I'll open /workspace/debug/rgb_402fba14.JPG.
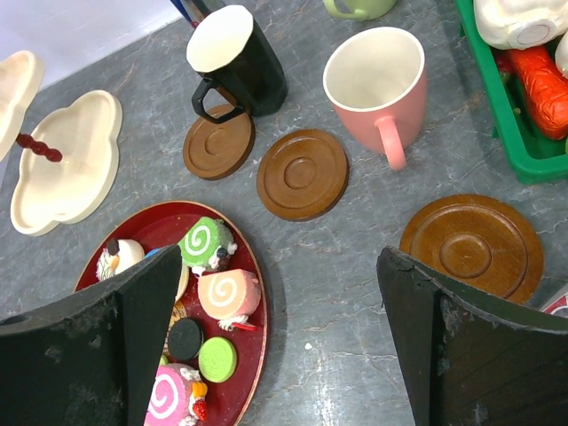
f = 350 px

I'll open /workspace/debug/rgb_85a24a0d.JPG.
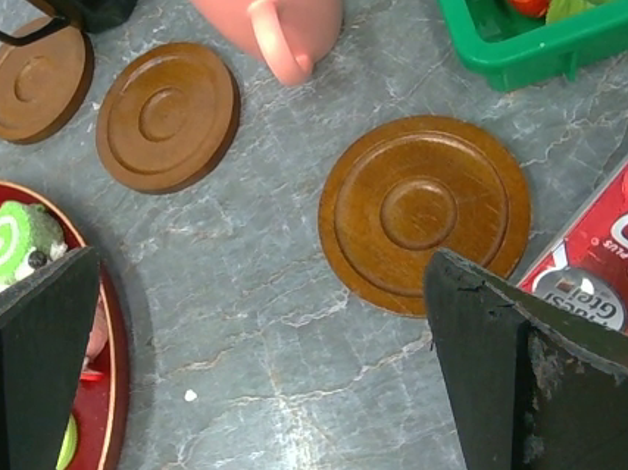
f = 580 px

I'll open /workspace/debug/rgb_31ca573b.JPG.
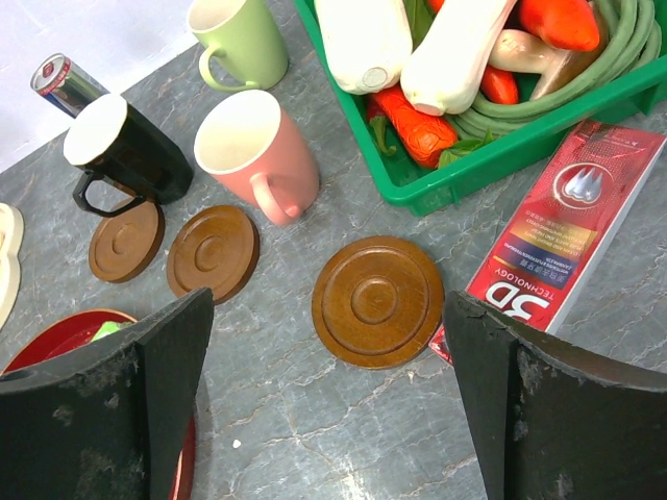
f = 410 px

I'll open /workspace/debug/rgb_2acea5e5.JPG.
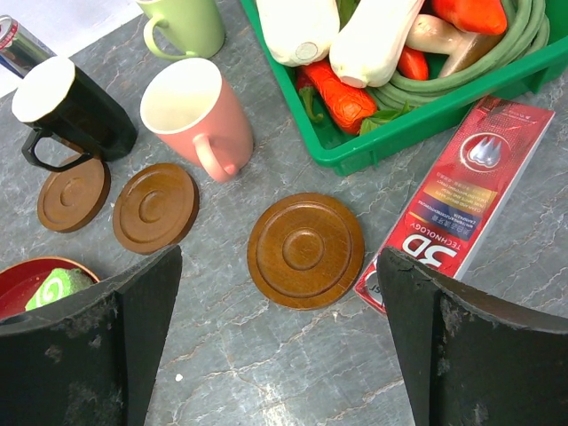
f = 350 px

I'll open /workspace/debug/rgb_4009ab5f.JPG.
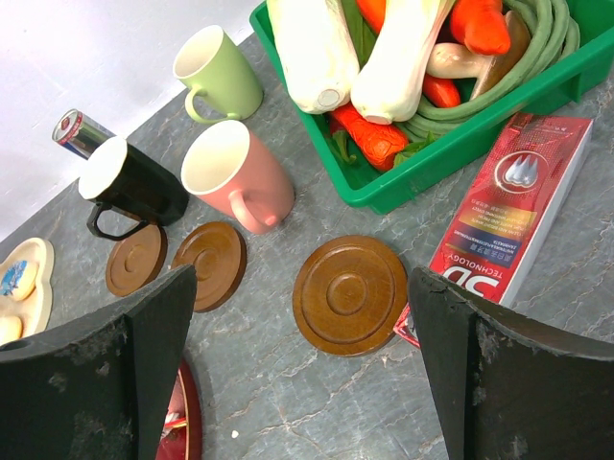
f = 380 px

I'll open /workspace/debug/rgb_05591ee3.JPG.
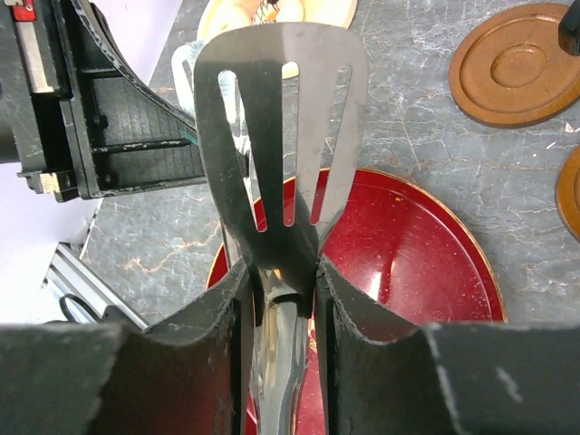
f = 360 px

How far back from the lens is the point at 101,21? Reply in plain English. The point at 101,21 is at a depth of 179 millimetres.
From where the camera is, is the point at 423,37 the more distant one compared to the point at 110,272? no
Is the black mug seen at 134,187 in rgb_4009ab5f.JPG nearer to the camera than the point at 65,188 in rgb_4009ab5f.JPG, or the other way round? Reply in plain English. Depth-wise, of the point at 65,188 in rgb_4009ab5f.JPG and the black mug seen at 134,187 in rgb_4009ab5f.JPG, the nearer is the black mug seen at 134,187 in rgb_4009ab5f.JPG.
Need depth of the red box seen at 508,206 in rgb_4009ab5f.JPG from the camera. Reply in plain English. The red box seen at 508,206 in rgb_4009ab5f.JPG has a depth from the camera of 264 millimetres.
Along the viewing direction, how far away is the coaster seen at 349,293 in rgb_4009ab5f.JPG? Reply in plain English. From where the picture was taken, the coaster seen at 349,293 in rgb_4009ab5f.JPG is about 335 millimetres away.
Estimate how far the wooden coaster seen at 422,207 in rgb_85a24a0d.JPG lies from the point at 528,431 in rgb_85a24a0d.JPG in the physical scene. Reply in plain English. The distance from the point at 528,431 in rgb_85a24a0d.JPG to the wooden coaster seen at 422,207 in rgb_85a24a0d.JPG is 219 millimetres.
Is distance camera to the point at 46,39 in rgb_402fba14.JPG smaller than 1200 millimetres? yes
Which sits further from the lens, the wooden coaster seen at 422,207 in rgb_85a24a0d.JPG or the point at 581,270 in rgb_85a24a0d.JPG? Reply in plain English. Checking the point at 581,270 in rgb_85a24a0d.JPG against the wooden coaster seen at 422,207 in rgb_85a24a0d.JPG, the farther from the camera turns out to be the wooden coaster seen at 422,207 in rgb_85a24a0d.JPG.
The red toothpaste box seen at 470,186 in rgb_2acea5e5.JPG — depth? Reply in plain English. The distance from the camera to the red toothpaste box seen at 470,186 in rgb_2acea5e5.JPG is 261 millimetres.
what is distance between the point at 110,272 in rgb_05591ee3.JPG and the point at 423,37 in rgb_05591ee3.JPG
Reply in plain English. A string stretched from the point at 110,272 in rgb_05591ee3.JPG to the point at 423,37 in rgb_05591ee3.JPG would measure 536 millimetres.
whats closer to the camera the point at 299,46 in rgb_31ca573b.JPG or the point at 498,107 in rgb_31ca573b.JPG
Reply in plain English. In the depth comparison of the point at 299,46 in rgb_31ca573b.JPG and the point at 498,107 in rgb_31ca573b.JPG, the closer one is the point at 498,107 in rgb_31ca573b.JPG.
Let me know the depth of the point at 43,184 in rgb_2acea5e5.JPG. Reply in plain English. In camera coordinates, the point at 43,184 in rgb_2acea5e5.JPG has a depth of 485 millimetres.
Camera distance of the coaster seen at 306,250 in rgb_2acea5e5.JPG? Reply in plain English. Measured from the camera, the coaster seen at 306,250 in rgb_2acea5e5.JPG is 319 millimetres away.
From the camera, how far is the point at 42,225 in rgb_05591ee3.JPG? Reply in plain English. Along the camera's viewing axis, the point at 42,225 in rgb_05591ee3.JPG is 616 millimetres out.
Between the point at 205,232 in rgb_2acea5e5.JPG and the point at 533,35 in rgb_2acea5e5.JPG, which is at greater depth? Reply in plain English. When the point at 205,232 in rgb_2acea5e5.JPG and the point at 533,35 in rgb_2acea5e5.JPG are compared by camera distance, the farther is the point at 205,232 in rgb_2acea5e5.JPG.
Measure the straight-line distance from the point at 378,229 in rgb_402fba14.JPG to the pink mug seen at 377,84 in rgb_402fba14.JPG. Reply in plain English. Measured in 3D, the distance from the point at 378,229 in rgb_402fba14.JPG to the pink mug seen at 377,84 in rgb_402fba14.JPG is 139 millimetres.
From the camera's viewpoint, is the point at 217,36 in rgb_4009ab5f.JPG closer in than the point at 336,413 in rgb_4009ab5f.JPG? no
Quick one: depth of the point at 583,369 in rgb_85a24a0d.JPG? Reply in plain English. In camera coordinates, the point at 583,369 in rgb_85a24a0d.JPG has a depth of 81 millimetres.
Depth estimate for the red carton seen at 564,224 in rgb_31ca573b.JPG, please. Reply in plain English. The red carton seen at 564,224 in rgb_31ca573b.JPG is at a depth of 264 millimetres.
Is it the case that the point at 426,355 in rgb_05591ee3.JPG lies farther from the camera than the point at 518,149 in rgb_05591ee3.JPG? no
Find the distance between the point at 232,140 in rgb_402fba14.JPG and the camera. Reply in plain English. Seen from the camera, the point at 232,140 in rgb_402fba14.JPG lies at a depth of 452 millimetres.
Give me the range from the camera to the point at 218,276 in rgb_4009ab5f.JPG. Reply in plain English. The distance between the lens and the point at 218,276 in rgb_4009ab5f.JPG is 420 millimetres.
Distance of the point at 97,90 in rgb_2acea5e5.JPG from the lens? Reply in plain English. Measured from the camera, the point at 97,90 in rgb_2acea5e5.JPG is 385 millimetres away.
